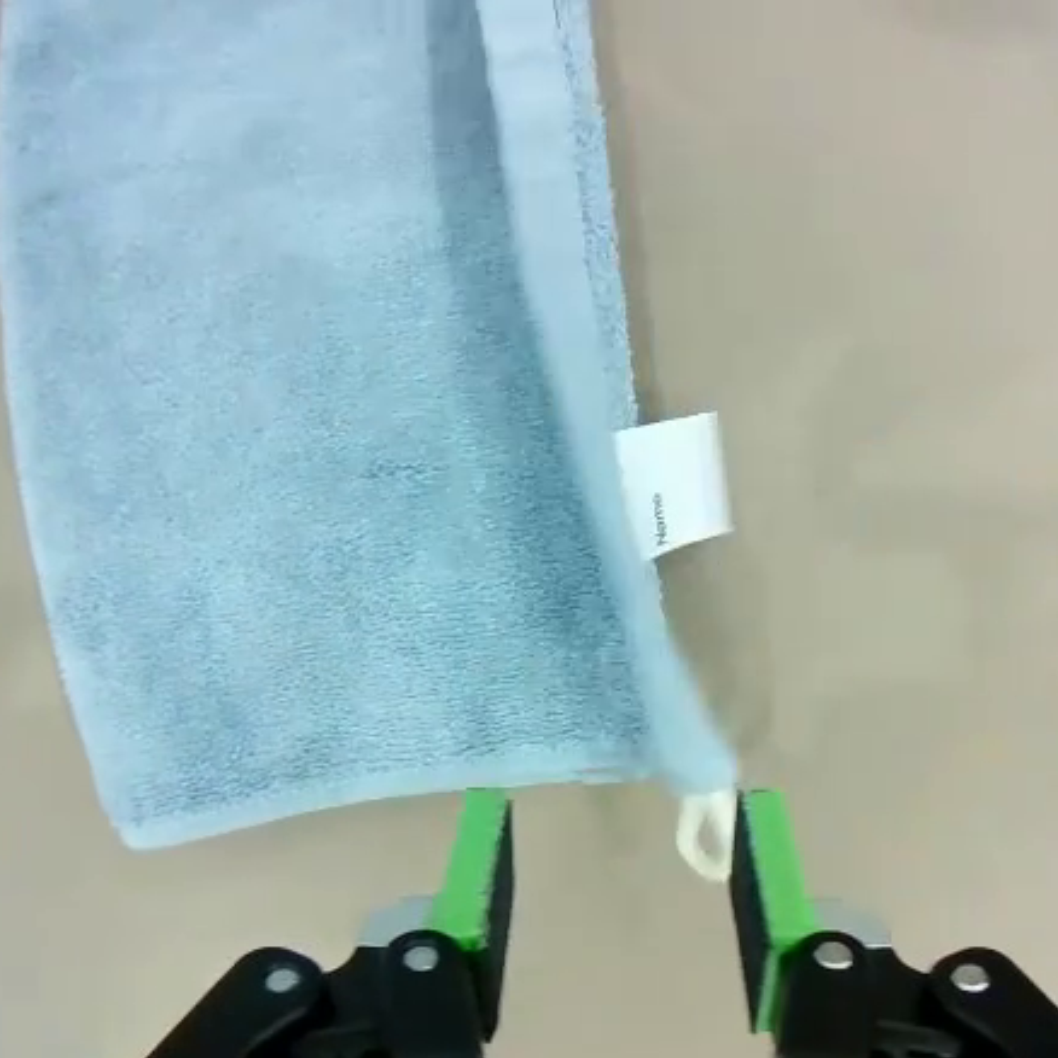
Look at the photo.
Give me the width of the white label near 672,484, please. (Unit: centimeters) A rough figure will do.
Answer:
3
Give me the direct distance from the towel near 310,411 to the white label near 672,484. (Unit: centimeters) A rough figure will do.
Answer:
9
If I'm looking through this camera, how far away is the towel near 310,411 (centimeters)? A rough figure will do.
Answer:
20
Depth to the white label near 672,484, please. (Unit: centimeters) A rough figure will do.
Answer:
22
